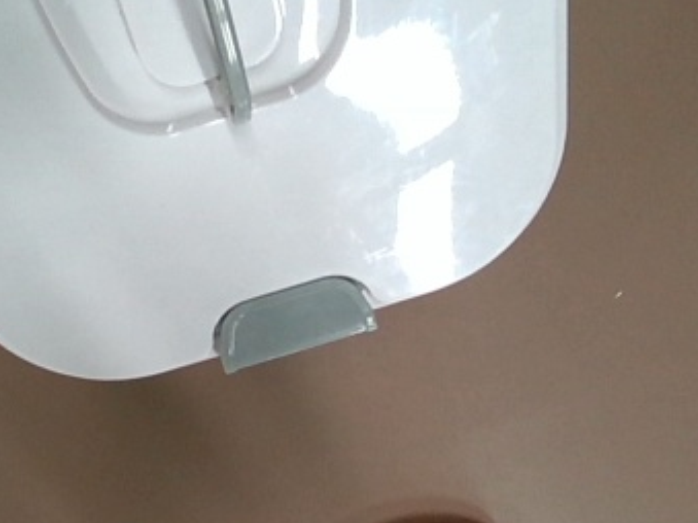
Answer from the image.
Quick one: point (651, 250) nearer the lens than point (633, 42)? no
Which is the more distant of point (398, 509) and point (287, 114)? point (398, 509)
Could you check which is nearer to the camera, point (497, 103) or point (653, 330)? point (497, 103)
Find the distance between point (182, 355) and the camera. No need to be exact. ~31 cm
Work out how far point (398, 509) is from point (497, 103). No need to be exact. ~41 cm
